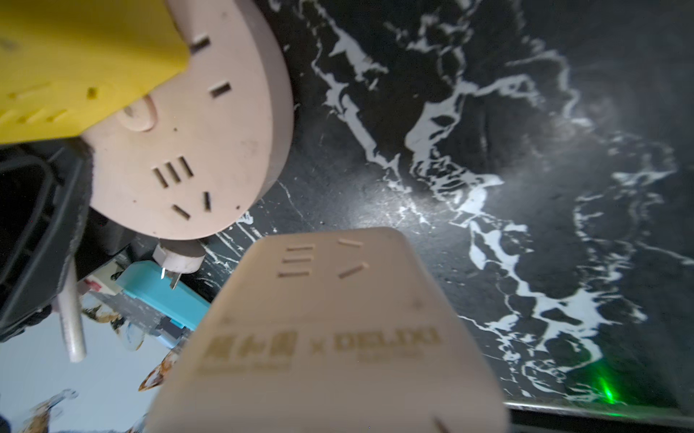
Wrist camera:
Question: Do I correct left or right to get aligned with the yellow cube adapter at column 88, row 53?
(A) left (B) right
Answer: A

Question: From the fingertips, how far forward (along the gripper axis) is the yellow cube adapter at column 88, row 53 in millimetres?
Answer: 7 millimetres

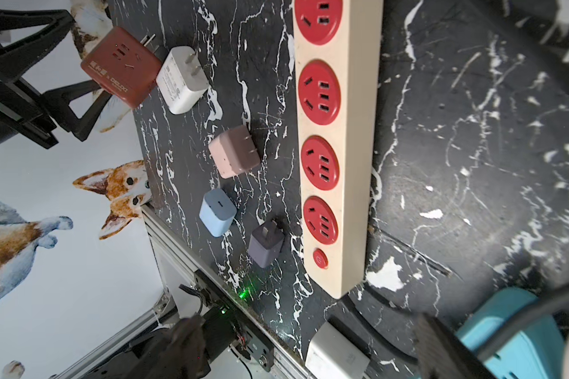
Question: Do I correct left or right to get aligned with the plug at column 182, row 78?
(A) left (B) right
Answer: A

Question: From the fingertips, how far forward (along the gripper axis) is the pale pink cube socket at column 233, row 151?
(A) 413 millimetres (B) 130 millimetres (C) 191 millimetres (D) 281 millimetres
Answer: C

